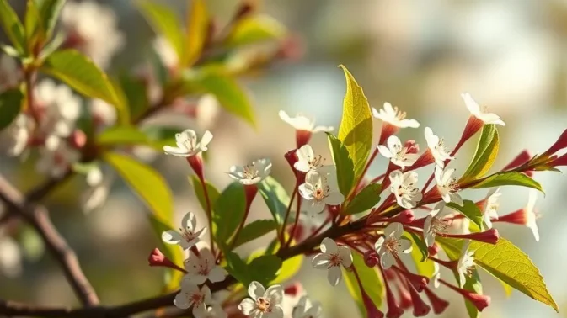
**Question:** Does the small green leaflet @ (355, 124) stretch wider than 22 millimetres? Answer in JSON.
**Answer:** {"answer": false}

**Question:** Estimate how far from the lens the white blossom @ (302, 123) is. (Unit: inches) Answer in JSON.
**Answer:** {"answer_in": 14.3}

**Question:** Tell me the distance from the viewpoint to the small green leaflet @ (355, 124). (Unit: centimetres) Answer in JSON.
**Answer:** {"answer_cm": 35.3}

